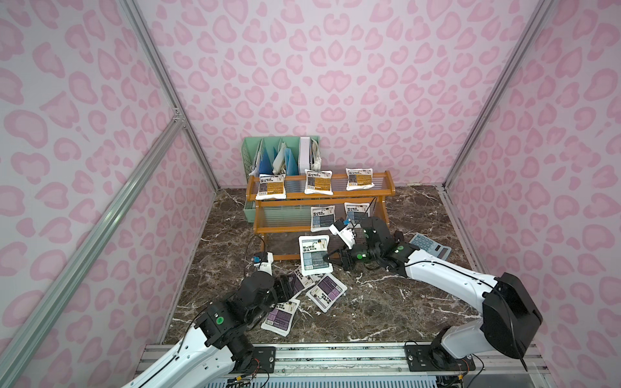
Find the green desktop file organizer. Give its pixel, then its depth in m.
(288, 156), 0.991 m
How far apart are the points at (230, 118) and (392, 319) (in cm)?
98.6
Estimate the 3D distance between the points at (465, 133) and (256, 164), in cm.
90.2
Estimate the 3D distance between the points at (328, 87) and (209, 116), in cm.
49.4
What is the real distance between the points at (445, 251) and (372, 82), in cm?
70.6
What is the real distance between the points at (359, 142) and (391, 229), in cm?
41.4
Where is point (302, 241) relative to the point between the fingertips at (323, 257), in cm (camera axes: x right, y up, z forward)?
-6.9, 5.0, 1.0
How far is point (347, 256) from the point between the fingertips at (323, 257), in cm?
10.6
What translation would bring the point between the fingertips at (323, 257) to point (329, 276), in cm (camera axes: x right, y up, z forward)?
2.6, -10.3, 15.1
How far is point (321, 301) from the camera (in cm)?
86.5
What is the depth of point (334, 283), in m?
0.90
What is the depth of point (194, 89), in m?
0.90
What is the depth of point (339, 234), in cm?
71.8
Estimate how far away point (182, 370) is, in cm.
46.7
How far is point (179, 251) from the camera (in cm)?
98.7
